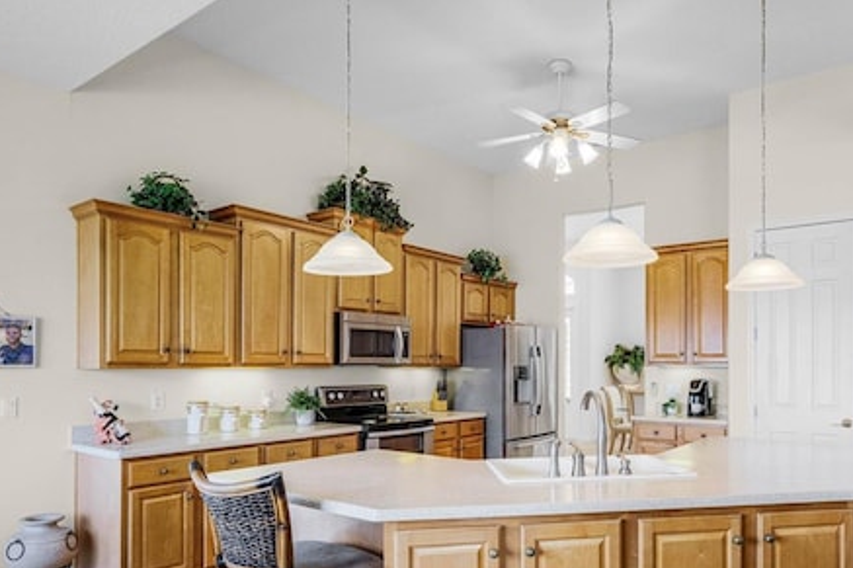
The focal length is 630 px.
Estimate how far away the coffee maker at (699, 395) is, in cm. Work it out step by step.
Edges: (700, 378), (700, 417)
Real span ≈ 35.1 cm
Span in the image = 417 - 378 = 39 px
Distance from the camera = focal length × real span / span in the image = 630 × 35.1 / 39 = 567.0 cm
